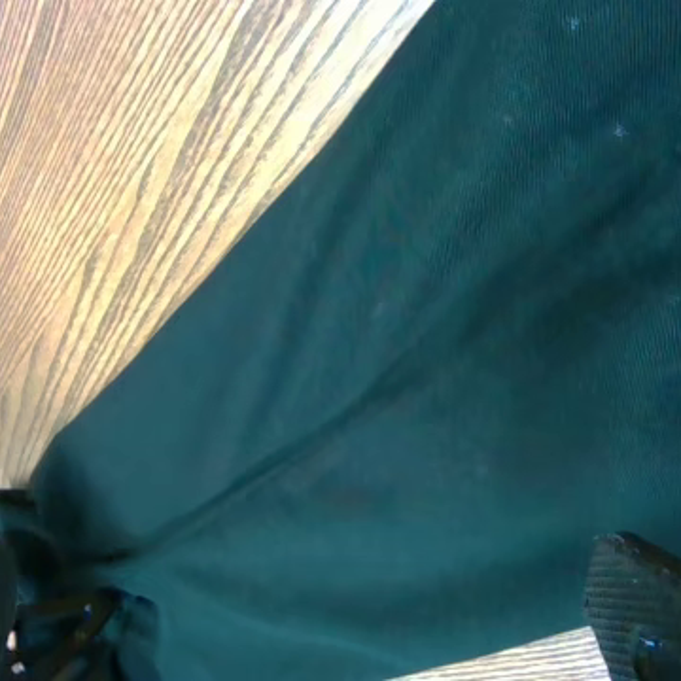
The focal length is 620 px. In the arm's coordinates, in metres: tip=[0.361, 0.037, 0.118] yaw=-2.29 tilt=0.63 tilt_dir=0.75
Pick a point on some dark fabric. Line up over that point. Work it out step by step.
Dark fabric: pixel (540, 339)
Spot straight below the gripper: (541, 333)
Gap right in the image ~ 0.000 m
Gap up in the image ~ -0.003 m
Image right, in the arm's axes = (cos(yaw), sin(yaw)) = (cos(-2.29), sin(-2.29)) = (-0.659, -0.752)
Image up, in the arm's axes = (-sin(yaw), cos(yaw)) = (0.752, -0.659)
Move = gap right * image right + gap up * image up = 0.000 * (-0.659, -0.752) + (-0.003) * (0.752, -0.659) = (-0.002, 0.002) m
New position = tip + move = (0.361, 0.037) + (-0.002, 0.002) = (0.359, 0.039) m
Distance to move = sqrt((-0.002)**2 + 0.002**2) = 0.003 m
Already lined up (within 0.02 m)? 0.003 < 0.02, so yes
